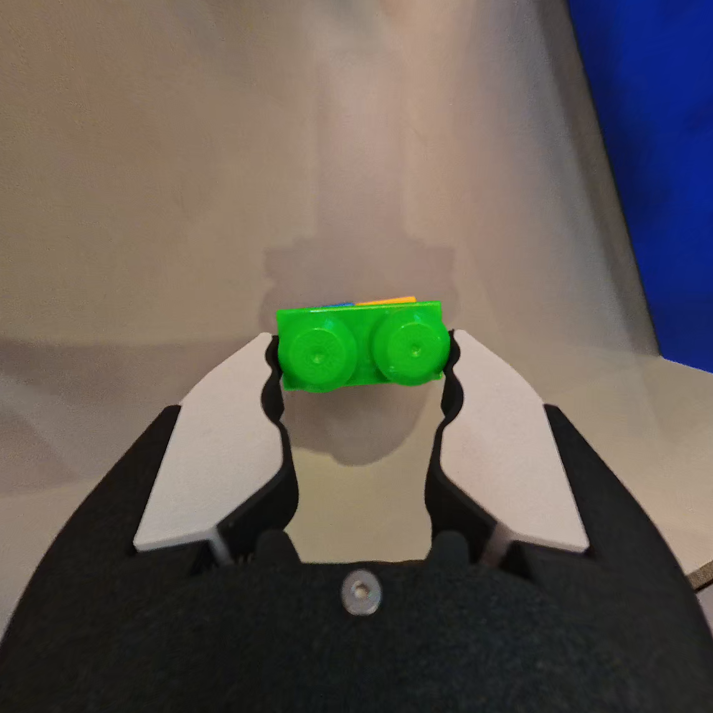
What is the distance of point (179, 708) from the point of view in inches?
1.55

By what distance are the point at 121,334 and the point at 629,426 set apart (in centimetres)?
33.9

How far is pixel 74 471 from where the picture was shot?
21.8 centimetres

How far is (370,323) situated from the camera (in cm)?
12.8

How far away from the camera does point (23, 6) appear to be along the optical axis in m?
0.175

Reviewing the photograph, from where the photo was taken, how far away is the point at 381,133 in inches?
7.58

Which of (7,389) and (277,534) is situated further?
(7,389)

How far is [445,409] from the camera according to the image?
0.112 metres

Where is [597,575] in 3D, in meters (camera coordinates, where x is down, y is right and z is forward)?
(0.036, 0.039, 0.053)

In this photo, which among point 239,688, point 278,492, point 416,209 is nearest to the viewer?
point 239,688

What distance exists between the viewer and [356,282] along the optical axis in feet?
0.677

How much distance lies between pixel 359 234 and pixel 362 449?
137 mm

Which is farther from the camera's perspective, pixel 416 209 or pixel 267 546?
pixel 416 209

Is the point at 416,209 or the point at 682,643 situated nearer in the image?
the point at 682,643

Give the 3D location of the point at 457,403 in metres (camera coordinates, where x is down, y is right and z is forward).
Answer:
(0.013, 0.028, 0.092)

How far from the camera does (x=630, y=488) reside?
0.787 feet

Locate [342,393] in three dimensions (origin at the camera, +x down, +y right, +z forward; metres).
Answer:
(0.024, -0.009, 0.218)

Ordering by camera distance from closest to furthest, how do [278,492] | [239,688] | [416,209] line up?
[239,688], [278,492], [416,209]

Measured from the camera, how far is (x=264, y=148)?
0.191 m

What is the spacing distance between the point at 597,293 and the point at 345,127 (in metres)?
0.186

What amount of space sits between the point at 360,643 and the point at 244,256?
0.642 ft

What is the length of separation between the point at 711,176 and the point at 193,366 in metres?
0.280

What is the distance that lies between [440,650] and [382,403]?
17.8cm
